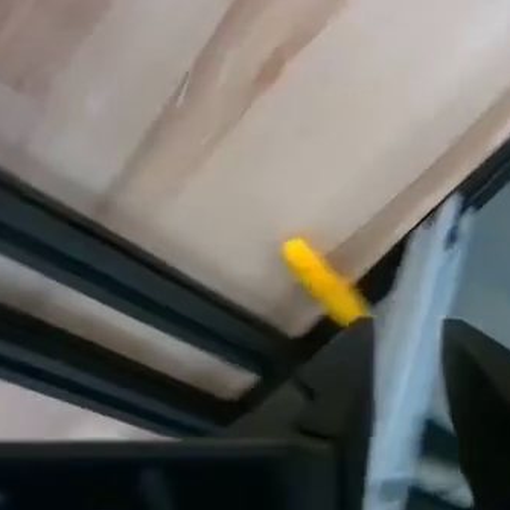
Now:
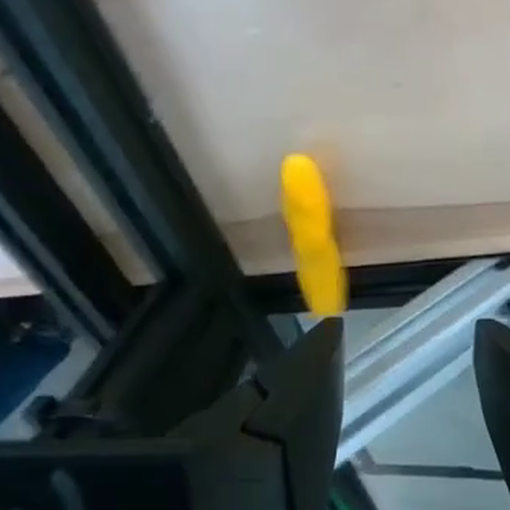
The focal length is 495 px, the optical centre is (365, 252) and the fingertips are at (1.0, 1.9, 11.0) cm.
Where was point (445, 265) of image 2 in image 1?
[400, 246]
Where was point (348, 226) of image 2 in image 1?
[337, 261]
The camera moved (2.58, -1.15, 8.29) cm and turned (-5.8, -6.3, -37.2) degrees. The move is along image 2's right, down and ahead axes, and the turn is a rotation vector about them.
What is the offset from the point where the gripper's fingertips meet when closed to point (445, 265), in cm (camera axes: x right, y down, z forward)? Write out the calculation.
Match in image 1: (400, 246)
Lens distortion: small
Corrected for the turn = (400, 246) rotated by (5.8, 6.3, 37.2) degrees = (464, 239)
Parallax in y = 239 - 265 = -26 px
Pixels from centre = 239 - 252 = -13 px
Depth = (focal length * move down - pixels from centre * move ahead) / parallax = (495 * (-1.15) - (-13) * 8.29) / (-26) = (-569.25 - (-107.77)) / (-26) = -461.48 / (-26) = 17.7 cm
Right of the camera = (x - centre x) * depth / focal length = (445 - 365) * 17.7 / 495 = 2.9 cm
Down from the camera = (y - centre y) * depth / focal length = (265 - 252) * 17.7 / 495 = 0.5 cm
From the fingertips = (right, down, depth) - fingertips = (2.9, 0.5, 17.7) - (1.0, 1.9, 11.0) = (1.9, -1.4, 6.7) cm
If I closed now, would that point be between the fingertips? no
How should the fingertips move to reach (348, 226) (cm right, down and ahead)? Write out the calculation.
Match in image 1: (337, 261)
Lens distortion: small
Corrected for the turn = (337, 261) rotated by (5.8, 6.3, 37.2) degrees = (404, 212)
Parallax in x = 404 - 348 = 56 px
Pixels from centre = 404 - 365 = 39 px
Depth = (focal length * move right - pixels from centre * move ahead) / parallax = (495 * 2.58 - 39 * 8.29) / 56 = (1277.1 - 323.31) / 56 = 953.79 / 56 = 17.0 cm
Right of the camera = (x - centre x) * depth / focal length = (348 - 365) * 17.0 / 495 = -0.6 cm
Down from the camera = (y - centre y) * depth / focal length = (226 - 252) * 17.0 / 495 = -0.9 cm
From the fingertips = (right, down, depth) - fingertips = (-0.6, -0.9, 17.0) - (1.0, 1.9, 11.0) = (-1.6, -2.8, 6.0) cm
If I closed now, would that point be between the fingertips? no
